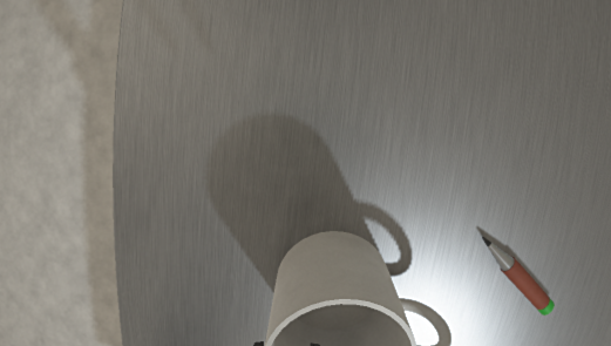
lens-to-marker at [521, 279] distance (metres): 0.312
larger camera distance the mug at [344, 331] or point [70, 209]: point [70, 209]
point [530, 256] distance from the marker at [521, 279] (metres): 0.026
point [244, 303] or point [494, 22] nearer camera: point [494, 22]
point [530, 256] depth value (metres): 0.325
